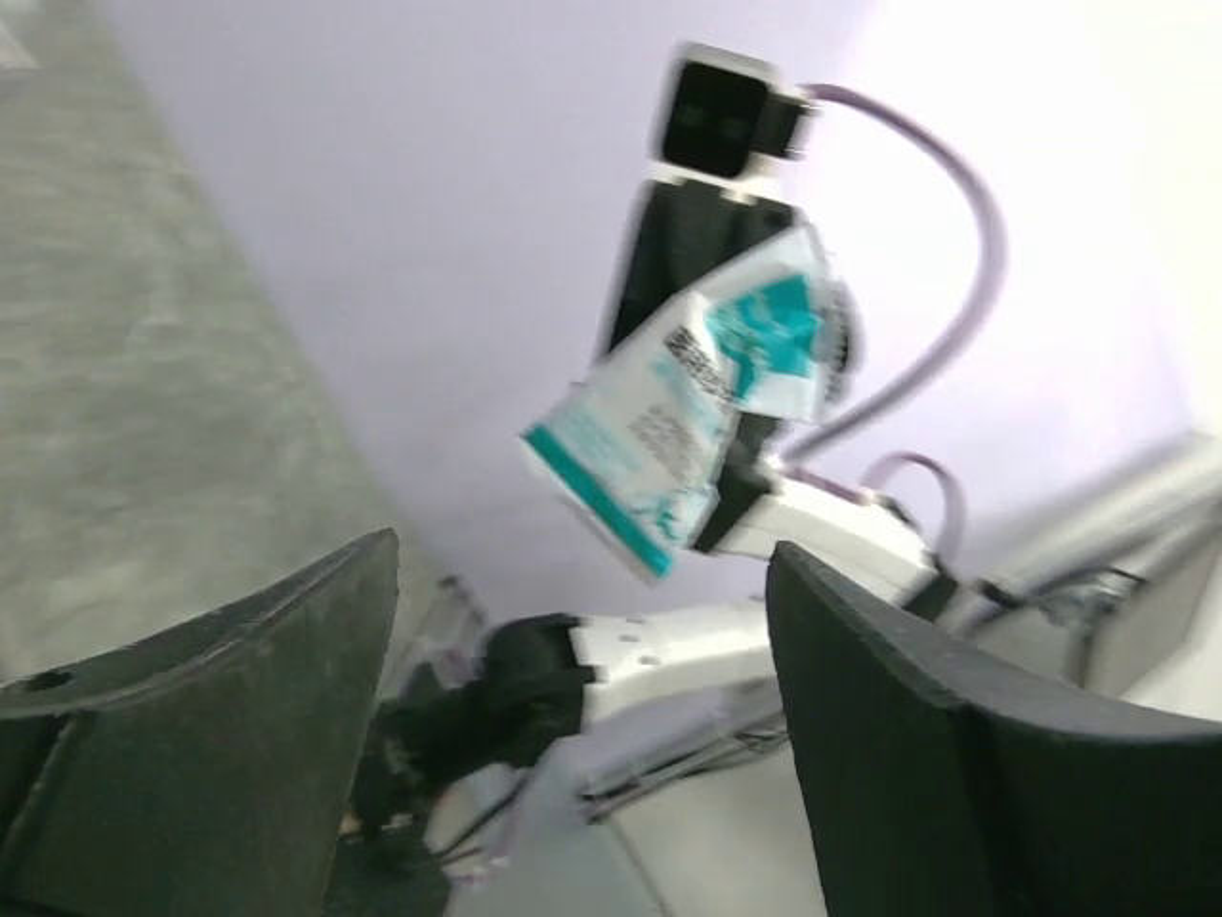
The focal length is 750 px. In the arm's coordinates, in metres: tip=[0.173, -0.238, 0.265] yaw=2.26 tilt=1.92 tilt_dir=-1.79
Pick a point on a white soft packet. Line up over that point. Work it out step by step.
White soft packet: at (634, 440)
Going straight down, the gripper lands: left of the image
Offset right in the image ≈ -0.008 m, after correcting for the viewing angle (in raw pixels, the point is right of the landing spot)
Offset up in the image ≈ 0.058 m
Image right, in the arm's axes = (cos(yaw), sin(yaw)) = (cos(2.26), sin(2.26)) = (-0.636, 0.772)
Image up, in the arm's axes = (-sin(yaw), cos(yaw)) = (-0.772, -0.636)
Move = offset right × image right + offset up × image up = -0.008 × (-0.636, 0.772) + 0.058 × (-0.772, -0.636) = (-0.040, -0.043) m
Target = tip + move = (0.173, -0.238) + (-0.040, -0.043) = (0.133, -0.281) m
Length of the move = √((-0.040)² + (-0.043)²) = 0.059 m
Lined up before the move (within 0.02 m)? 0.059 ≥ 0.02, so no
